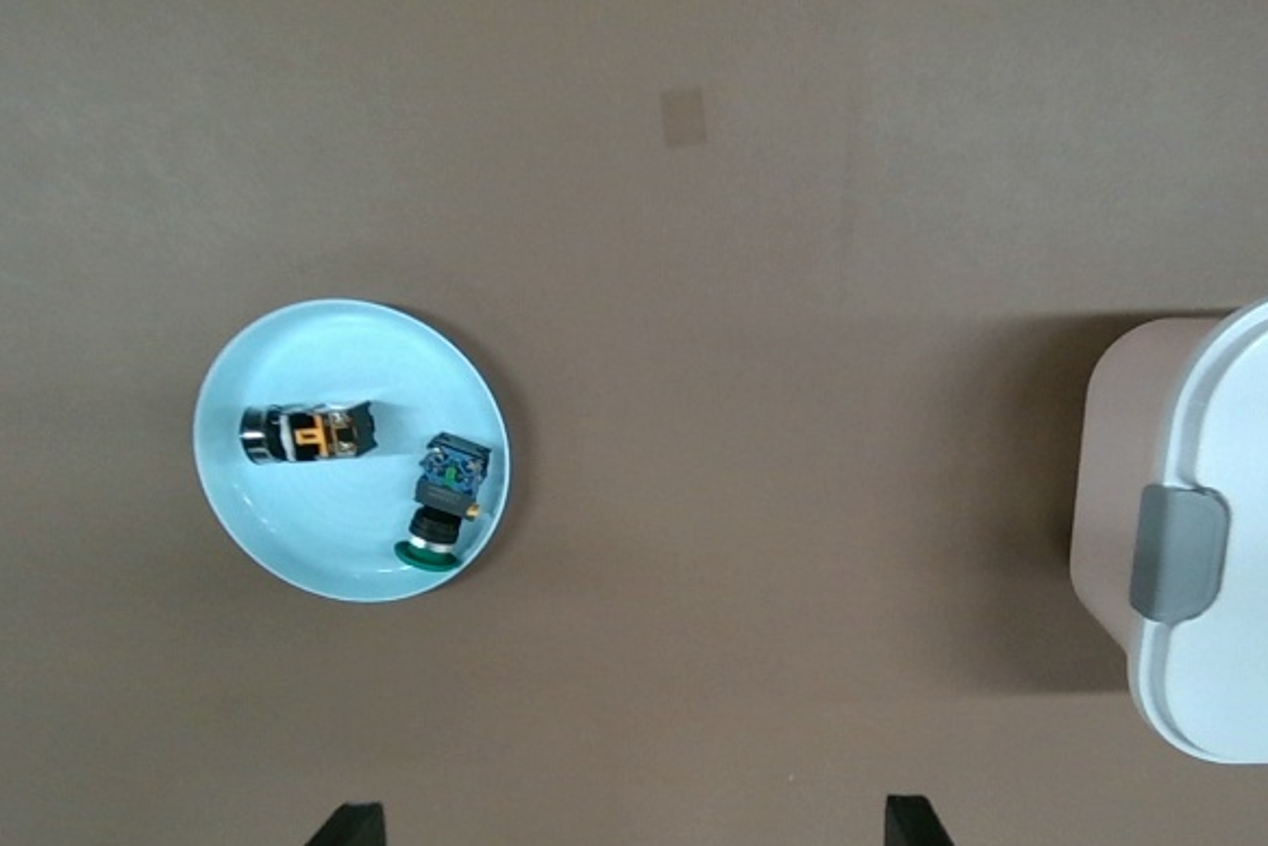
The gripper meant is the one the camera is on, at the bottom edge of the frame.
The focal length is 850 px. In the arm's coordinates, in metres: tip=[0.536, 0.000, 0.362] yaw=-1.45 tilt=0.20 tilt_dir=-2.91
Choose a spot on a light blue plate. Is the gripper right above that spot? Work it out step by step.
Light blue plate: at (322, 525)
Going straight down, the gripper lands at: (662, 425)
Error right in the image ≈ -0.215 m
Error up in the image ≈ -0.059 m
Image right, in the arm's axes = (cos(yaw), sin(yaw)) = (cos(-1.45), sin(-1.45)) = (0.121, -0.993)
Image up, in the arm's axes = (-sin(yaw), cos(yaw)) = (0.993, 0.121)
Move = error right × image right + error up × image up = -0.215 × (0.121, -0.993) + (-0.059) × (0.993, 0.121) = (-0.085, 0.206) m
Target = tip + move = (0.536, 0.000) + (-0.085, 0.206) = (0.451, 0.206) m
Distance to move = √((-0.085)² + 0.206²) = 0.223 m
Lined up (within 0.02 m)? 0.223 ≥ 0.02, so no
